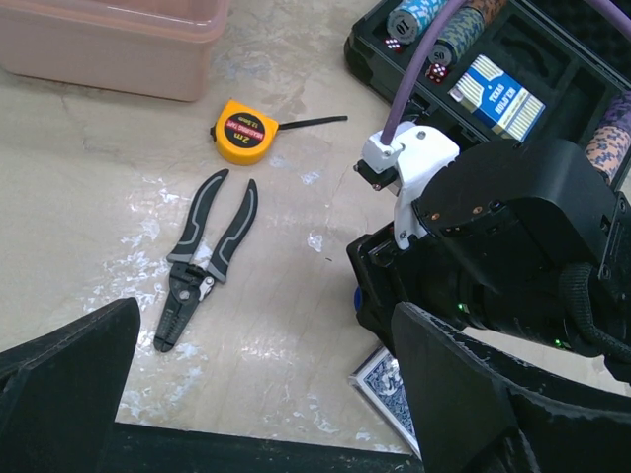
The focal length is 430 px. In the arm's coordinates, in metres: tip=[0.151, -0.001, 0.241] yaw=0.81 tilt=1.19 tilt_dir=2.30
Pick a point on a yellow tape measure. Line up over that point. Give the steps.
Yellow tape measure: at (244, 131)
Going straight down, the gripper lands at: (218, 355)
Offset right in the image: about 0.012 m
Offset up in the image: about 0.210 m
Image right, in the arm's axes = (cos(yaw), sin(yaw)) = (cos(0.81), sin(0.81)) = (0.689, 0.724)
Image up, in the arm's axes = (-sin(yaw), cos(yaw)) = (-0.724, 0.689)
Move = offset right * image right + offset up * image up = 0.012 * (0.689, 0.724) + 0.210 * (-0.724, 0.689) = (-0.144, 0.153) m
Goal = tip + move = (0.151, -0.001) + (-0.144, 0.153) = (0.007, 0.152) m
Distance to move = sqrt((-0.144)^2 + 0.153^2) = 0.210 m
Lined up to begin with (within 0.02 m)? 0.210 >= 0.02, so no
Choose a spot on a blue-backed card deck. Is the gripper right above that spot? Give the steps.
Blue-backed card deck: at (375, 379)
Going straight down, the gripper lands at: (218, 355)
Offset right in the image: about 0.136 m
Offset up in the image: about -0.020 m
Image right, in the arm's axes = (cos(yaw), sin(yaw)) = (cos(0.81), sin(0.81)) = (0.689, 0.724)
Image up, in the arm's axes = (-sin(yaw), cos(yaw)) = (-0.724, 0.689)
Move = offset right * image right + offset up * image up = 0.136 * (0.689, 0.724) + (-0.020) * (-0.724, 0.689) = (0.108, 0.085) m
Goal = tip + move = (0.151, -0.001) + (0.108, 0.085) = (0.259, 0.084) m
Distance to move = sqrt(0.108^2 + 0.085^2) = 0.137 m
Lined up (within 0.02 m)? 0.137 >= 0.02, so no
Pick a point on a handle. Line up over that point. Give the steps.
Handle: at (235, 233)
Going straight down, the gripper lands at: (218, 355)
Offset right in the image: about 0.009 m
Offset up in the image: about 0.108 m
Image right, in the arm's axes = (cos(yaw), sin(yaw)) = (cos(0.81), sin(0.81)) = (0.689, 0.724)
Image up, in the arm's axes = (-sin(yaw), cos(yaw)) = (-0.724, 0.689)
Move = offset right * image right + offset up * image up = 0.009 * (0.689, 0.724) + 0.108 * (-0.724, 0.689) = (-0.072, 0.081) m
Goal = tip + move = (0.151, -0.001) + (-0.072, 0.081) = (0.079, 0.080) m
Distance to move = sqrt((-0.072)^2 + 0.081^2) = 0.108 m
Lined up to begin with (within 0.02 m)? 0.108 >= 0.02, so no
